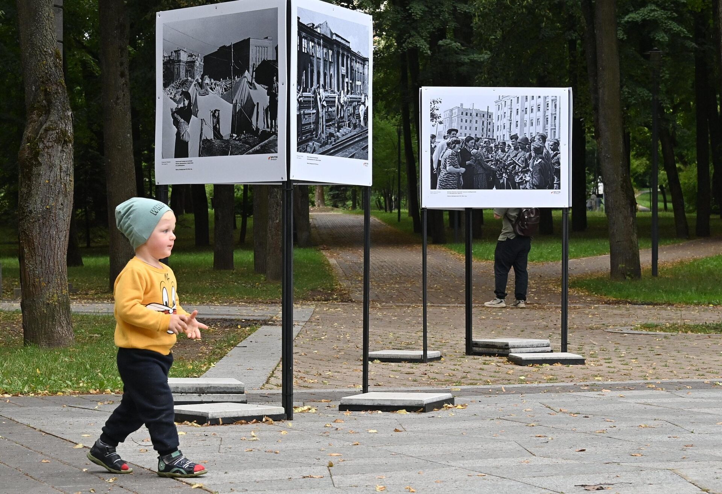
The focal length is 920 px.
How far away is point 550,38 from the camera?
28.6 metres

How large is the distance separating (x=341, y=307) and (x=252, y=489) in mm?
12060

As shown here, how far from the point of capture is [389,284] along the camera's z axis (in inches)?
864

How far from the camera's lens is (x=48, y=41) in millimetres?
10617

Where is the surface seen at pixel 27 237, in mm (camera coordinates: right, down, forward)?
(-3767, -110, 10430)

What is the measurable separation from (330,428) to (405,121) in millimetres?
34324

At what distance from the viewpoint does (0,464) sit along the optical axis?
16.6 feet

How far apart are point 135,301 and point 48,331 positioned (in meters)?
6.18

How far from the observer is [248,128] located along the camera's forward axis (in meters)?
7.08

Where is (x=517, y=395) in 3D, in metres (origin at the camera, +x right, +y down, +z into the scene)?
(1.33, 1.26, 7.83)

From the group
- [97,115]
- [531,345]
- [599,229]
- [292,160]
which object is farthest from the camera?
[599,229]

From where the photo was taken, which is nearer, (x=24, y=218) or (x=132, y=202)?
(x=132, y=202)

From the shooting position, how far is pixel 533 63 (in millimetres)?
29578

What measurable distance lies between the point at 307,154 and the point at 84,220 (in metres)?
31.5

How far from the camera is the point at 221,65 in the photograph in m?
7.31

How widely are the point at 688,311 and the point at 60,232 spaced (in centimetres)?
1054

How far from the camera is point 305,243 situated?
36.5 meters

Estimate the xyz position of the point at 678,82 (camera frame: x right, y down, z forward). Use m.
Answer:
(12.79, -6.59, 37.16)

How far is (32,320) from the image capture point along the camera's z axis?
10.5m

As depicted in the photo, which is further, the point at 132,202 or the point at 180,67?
the point at 180,67

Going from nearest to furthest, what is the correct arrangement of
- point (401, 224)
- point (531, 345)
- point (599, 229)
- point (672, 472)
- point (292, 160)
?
point (672, 472)
point (292, 160)
point (531, 345)
point (599, 229)
point (401, 224)

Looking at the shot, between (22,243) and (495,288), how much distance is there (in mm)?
10469

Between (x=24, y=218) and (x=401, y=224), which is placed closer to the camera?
(x=24, y=218)
